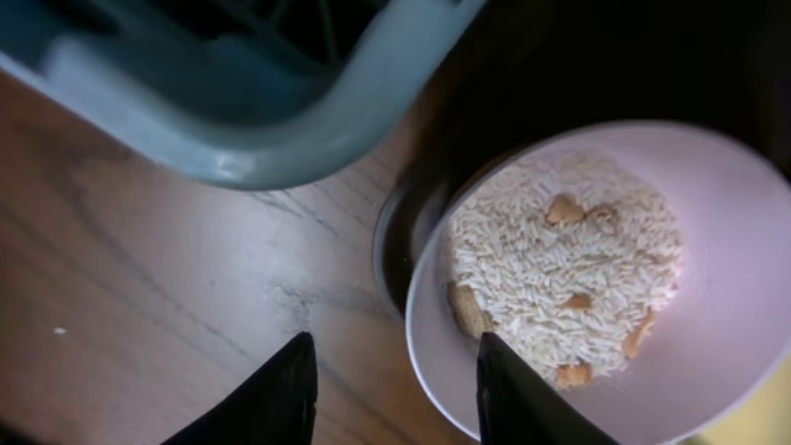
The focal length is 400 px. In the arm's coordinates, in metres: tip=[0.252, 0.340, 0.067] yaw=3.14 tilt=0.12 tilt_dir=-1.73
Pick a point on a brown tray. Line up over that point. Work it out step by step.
Brown tray: at (396, 235)
Spot straight below the gripper: (389, 260)
Gap right in the image ≈ 0.003 m
Gap up in the image ≈ 0.009 m
Image right, in the arm's axes = (cos(yaw), sin(yaw)) = (cos(3.14), sin(3.14)) = (-1.000, 0.002)
Image up, in the arm's axes = (-sin(yaw), cos(yaw)) = (-0.002, -1.000)
Move = gap right × image right + gap up × image up = 0.003 × (-1.000, 0.002) + 0.009 × (-0.002, -1.000) = (-0.003, -0.009) m
Target = tip + move = (0.252, 0.340) + (-0.003, -0.009) = (0.249, 0.331) m
Distance to move = √((-0.003)² + (-0.009)²) = 0.009 m
Lined up before the move (within 0.02 m)? 0.009 < 0.02, so yes
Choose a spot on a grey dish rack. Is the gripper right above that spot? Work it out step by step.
Grey dish rack: at (247, 111)
Spot straight below the gripper: (389, 260)
Gap right in the image ≈ -0.022 m
Gap up in the image ≈ 0.060 m
Image right, in the arm's axes = (cos(yaw), sin(yaw)) = (cos(3.14), sin(3.14)) = (-1.000, 0.002)
Image up, in the arm's axes = (-sin(yaw), cos(yaw)) = (-0.002, -1.000)
Move = gap right × image right + gap up × image up = -0.022 × (-1.000, 0.002) + 0.060 × (-0.002, -1.000) = (0.022, -0.060) m
Target = tip + move = (0.252, 0.340) + (0.022, -0.060) = (0.274, 0.280) m
Distance to move = √(0.022² + (-0.060)²) = 0.064 m
Lined up (within 0.02 m)? 0.064 ≥ 0.02, so no
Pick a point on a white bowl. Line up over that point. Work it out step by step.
White bowl: at (742, 223)
Spot straight below the gripper: (389, 260)
Gap right in the image ≈ 0.123 m
Gap up in the image ≈ 0.019 m
Image right, in the arm's axes = (cos(yaw), sin(yaw)) = (cos(3.14), sin(3.14)) = (-1.000, 0.002)
Image up, in the arm's axes = (-sin(yaw), cos(yaw)) = (-0.002, -1.000)
Move = gap right × image right + gap up × image up = 0.123 × (-1.000, 0.002) + 0.019 × (-0.002, -1.000) = (-0.123, -0.019) m
Target = tip + move = (0.252, 0.340) + (-0.123, -0.019) = (0.129, 0.321) m
Distance to move = √((-0.123)² + (-0.019)²) = 0.124 m
Lined up before the move (within 0.02 m)? 0.124 ≥ 0.02, so no
